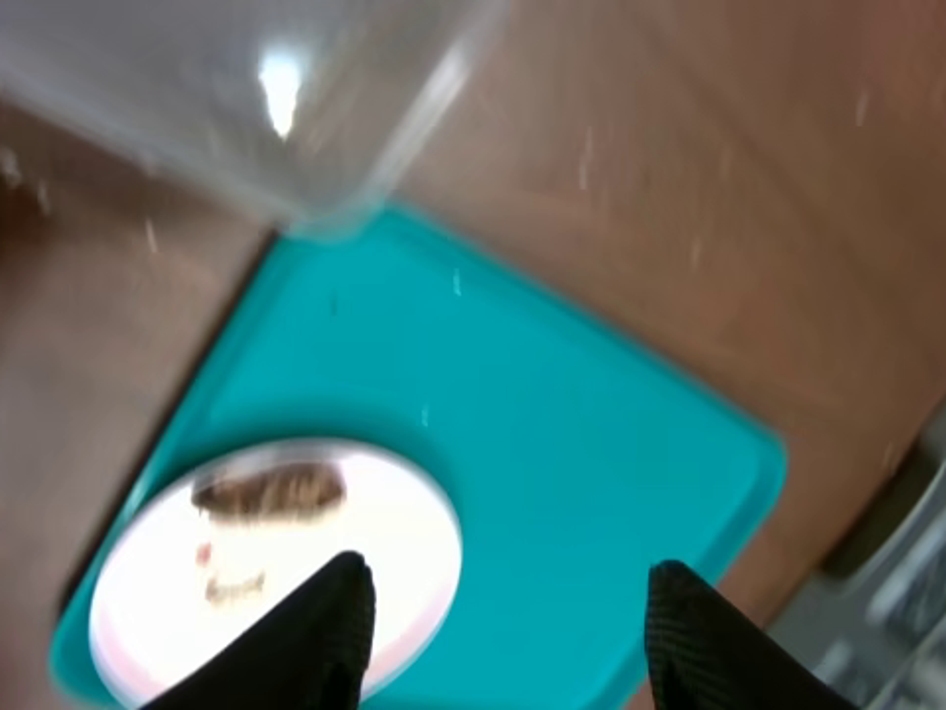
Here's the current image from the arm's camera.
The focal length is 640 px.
The distance from the fingertips to the large teal serving tray located at (x=395, y=346) is 23.7 cm.
To line the gripper up with the round white plate located at (x=162, y=630), it should move 18.4 cm left and 20.1 cm down.
For the fingertips to be even with the round white plate located at (x=162, y=630), the arm must advance 16.4 cm.
